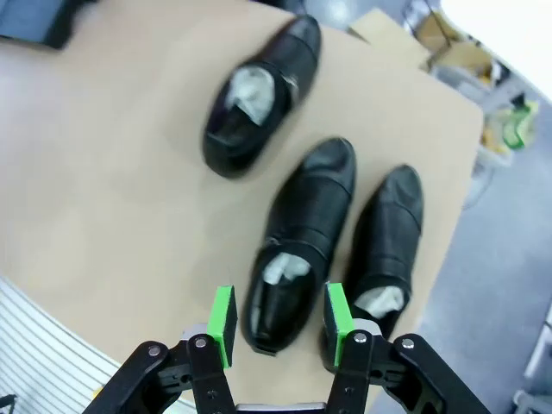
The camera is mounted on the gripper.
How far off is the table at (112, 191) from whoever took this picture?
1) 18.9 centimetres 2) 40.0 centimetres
2) 40.0 centimetres
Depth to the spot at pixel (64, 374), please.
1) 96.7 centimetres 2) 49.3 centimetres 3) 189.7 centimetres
2) 49.3 centimetres
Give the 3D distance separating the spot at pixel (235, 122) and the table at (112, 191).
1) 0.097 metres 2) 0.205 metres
2) 0.205 metres
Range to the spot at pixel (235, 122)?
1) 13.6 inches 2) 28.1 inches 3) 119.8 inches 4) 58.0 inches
1) 13.6 inches
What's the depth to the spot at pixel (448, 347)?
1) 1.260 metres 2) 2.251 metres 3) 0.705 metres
1) 1.260 metres
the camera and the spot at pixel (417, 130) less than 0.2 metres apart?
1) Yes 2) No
2) No
